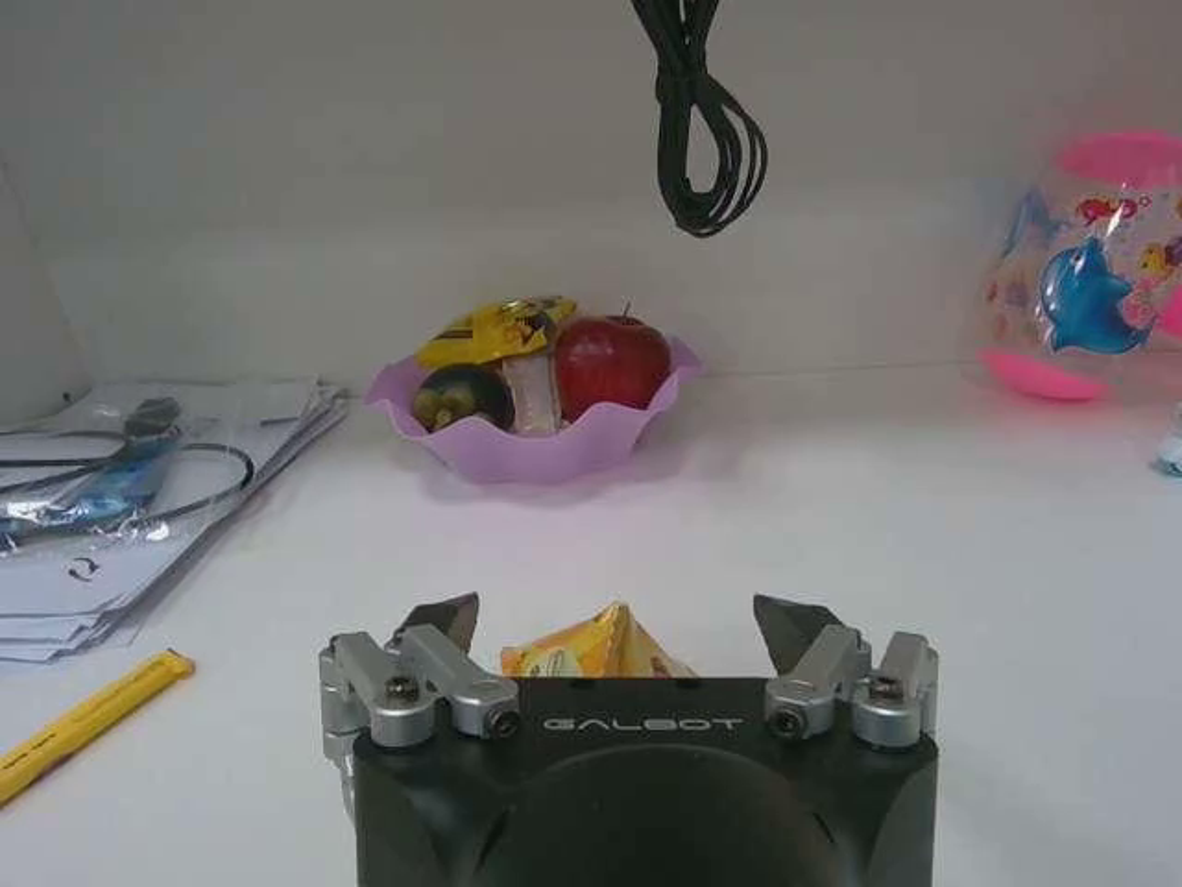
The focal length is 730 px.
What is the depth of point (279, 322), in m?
0.596
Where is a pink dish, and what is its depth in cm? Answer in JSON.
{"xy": [482, 453], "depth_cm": 41.9}
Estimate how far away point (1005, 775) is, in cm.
24.6
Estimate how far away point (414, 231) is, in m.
0.559
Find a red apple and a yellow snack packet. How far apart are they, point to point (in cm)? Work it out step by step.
Red apple: pixel (610, 359), depth: about 46.1 cm
Yellow snack packet: pixel (514, 328), depth: about 48.5 cm
Offset across the image: about 6.8 cm
Depth offset = 48.5 - 46.1 = 2.4 cm
Straight-line distance = sqrt(offset across the image^2 + depth offset^2) = sqrt(6.8^2 + 2.4^2) = 7.2 cm
